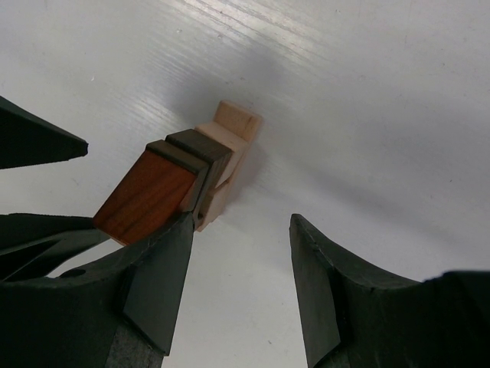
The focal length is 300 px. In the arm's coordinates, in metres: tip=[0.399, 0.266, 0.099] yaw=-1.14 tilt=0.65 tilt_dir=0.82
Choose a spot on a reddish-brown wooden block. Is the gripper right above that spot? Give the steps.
Reddish-brown wooden block: pixel (154, 188)
Where the gripper would land: (275, 177)
Offset right in the image ≈ -0.036 m
Offset up in the image ≈ 0.019 m (measured parallel to the ground, though from here the point appears below the landing spot)
Image right, in the arm's axes = (cos(yaw), sin(yaw)) = (cos(-1.14), sin(-1.14)) = (0.418, -0.909)
Image up, in the arm's axes = (-sin(yaw), cos(yaw)) = (0.909, 0.418)
Move = offset right · image right + offset up · image up = -0.036 · (0.418, -0.909) + 0.019 · (0.909, 0.418) = (0.002, 0.041) m
New position = tip + move = (0.399, 0.266) + (0.002, 0.041) = (0.401, 0.307) m
Length of the move = √(0.002² + 0.041²) = 0.041 m
Lined up (within 0.02 m)? 0.041 ≥ 0.02, so no
